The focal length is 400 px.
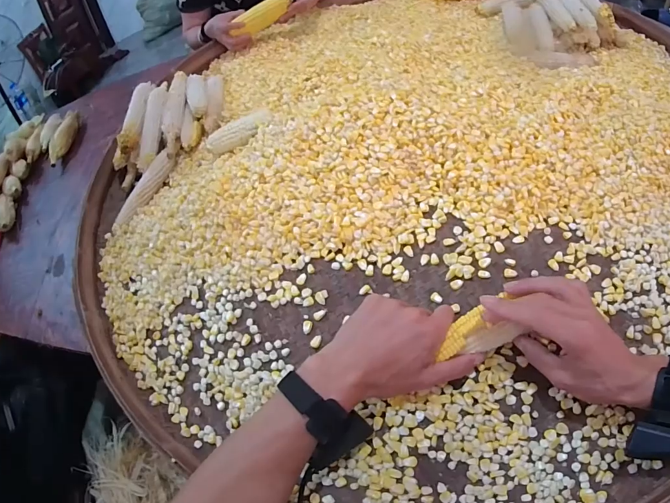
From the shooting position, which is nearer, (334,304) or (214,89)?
(334,304)

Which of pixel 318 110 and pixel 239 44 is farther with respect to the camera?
pixel 239 44

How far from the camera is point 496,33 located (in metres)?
0.67

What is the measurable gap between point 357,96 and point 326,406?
42.7 cm

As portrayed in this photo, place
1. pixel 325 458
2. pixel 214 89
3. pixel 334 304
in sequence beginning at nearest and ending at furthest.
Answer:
pixel 325 458 → pixel 334 304 → pixel 214 89

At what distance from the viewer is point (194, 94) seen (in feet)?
2.37

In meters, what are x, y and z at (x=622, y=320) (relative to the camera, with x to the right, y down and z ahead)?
(0.313, 0.083, 0.353)

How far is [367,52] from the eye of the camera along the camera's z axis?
66.4 cm

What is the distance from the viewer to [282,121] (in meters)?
0.58

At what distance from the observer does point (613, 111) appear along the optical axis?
467 millimetres

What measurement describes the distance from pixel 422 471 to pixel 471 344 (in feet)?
0.46

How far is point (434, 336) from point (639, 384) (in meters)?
0.19

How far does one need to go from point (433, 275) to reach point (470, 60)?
16.66 inches

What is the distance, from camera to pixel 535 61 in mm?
586

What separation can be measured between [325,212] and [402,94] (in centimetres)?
21.1

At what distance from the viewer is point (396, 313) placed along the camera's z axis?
0.36m

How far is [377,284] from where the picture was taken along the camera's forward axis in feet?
1.49

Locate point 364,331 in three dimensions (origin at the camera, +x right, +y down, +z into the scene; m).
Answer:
(0.025, 0.070, 0.346)

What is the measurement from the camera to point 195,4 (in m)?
0.94

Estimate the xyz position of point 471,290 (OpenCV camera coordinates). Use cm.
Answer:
(14.9, 4.4, 41.9)

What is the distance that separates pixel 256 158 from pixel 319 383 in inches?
14.39

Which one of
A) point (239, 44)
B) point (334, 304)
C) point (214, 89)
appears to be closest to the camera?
point (334, 304)

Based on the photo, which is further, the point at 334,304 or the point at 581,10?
the point at 581,10
